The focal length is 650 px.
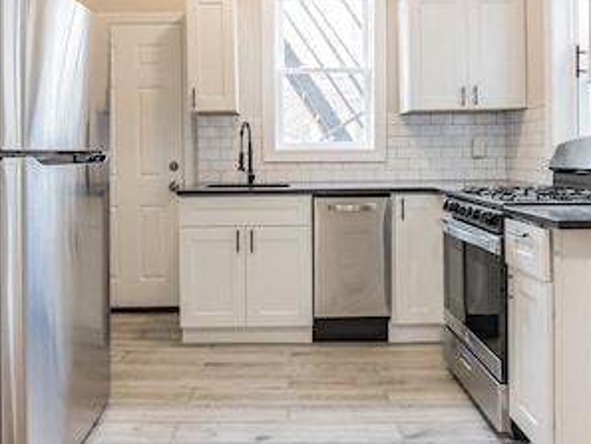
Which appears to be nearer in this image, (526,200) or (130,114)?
(526,200)

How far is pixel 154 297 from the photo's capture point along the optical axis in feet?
15.4

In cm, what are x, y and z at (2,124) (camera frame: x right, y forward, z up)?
(-86, 190, 29)

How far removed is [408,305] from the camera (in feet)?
12.7

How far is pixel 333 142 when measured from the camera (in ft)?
14.9

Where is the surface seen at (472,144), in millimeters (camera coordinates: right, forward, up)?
(1212, 4410, 538)

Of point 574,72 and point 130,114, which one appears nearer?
point 574,72

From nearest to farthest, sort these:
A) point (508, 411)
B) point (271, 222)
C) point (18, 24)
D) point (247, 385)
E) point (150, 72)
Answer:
point (18, 24), point (508, 411), point (247, 385), point (271, 222), point (150, 72)

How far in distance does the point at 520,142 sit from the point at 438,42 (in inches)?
33.1

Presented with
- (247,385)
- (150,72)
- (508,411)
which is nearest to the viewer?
(508,411)

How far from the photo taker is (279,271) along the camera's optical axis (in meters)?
3.83

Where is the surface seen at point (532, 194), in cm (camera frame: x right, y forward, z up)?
(103, 282, 13)

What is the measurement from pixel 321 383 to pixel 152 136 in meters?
2.29

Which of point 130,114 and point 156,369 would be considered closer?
point 156,369

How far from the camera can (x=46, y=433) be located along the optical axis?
85.7 inches

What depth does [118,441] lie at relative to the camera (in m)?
2.60

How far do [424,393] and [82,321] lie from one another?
1.59 metres

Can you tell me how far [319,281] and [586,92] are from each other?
1.83 metres

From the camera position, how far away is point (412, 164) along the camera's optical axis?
14.6 feet

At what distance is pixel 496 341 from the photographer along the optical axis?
2.57 metres

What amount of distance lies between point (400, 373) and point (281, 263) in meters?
0.93

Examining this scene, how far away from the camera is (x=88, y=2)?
4500 mm

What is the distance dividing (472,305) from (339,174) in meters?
1.80
